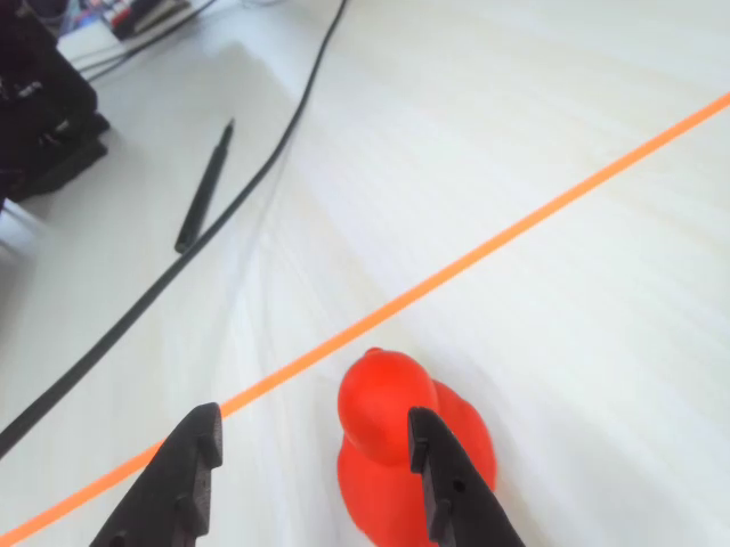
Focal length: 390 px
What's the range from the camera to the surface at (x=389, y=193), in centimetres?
Depth: 25.6 cm.

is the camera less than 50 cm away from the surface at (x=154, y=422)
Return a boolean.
True

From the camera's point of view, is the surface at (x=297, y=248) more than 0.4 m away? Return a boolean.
False

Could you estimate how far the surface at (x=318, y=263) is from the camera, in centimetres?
23.9 cm from the camera.

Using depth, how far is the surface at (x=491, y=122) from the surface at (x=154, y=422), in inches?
Around 10.8 in, point to point.

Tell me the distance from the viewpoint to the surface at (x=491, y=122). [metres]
Estimated at 0.265 m.

